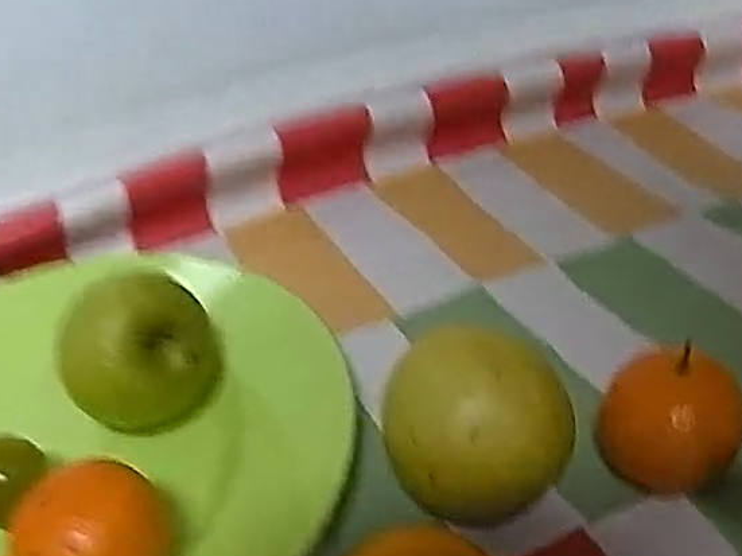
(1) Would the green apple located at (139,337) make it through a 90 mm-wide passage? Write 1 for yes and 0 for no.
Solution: 1
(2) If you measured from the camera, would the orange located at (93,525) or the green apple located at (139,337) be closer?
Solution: the orange
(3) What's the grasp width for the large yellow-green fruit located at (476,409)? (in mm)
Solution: about 47 mm
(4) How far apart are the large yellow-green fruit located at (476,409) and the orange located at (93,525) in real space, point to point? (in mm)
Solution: about 94 mm
